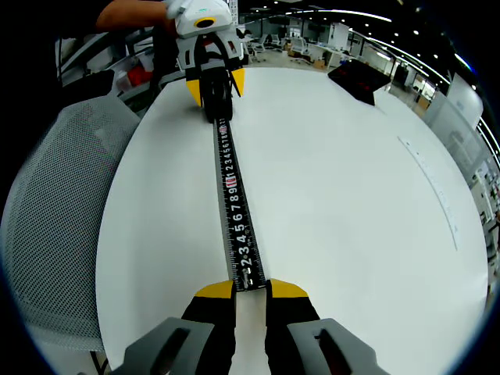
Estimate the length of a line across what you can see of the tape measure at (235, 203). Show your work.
Real size ≈ 2.6 cm
Endpoints: (220, 207), (246, 201)
Size in the image = √((246 - 220)² + (207 - 201)²) = 27 px
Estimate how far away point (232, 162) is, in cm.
18.5
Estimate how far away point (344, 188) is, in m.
0.176
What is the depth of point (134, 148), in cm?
23.2
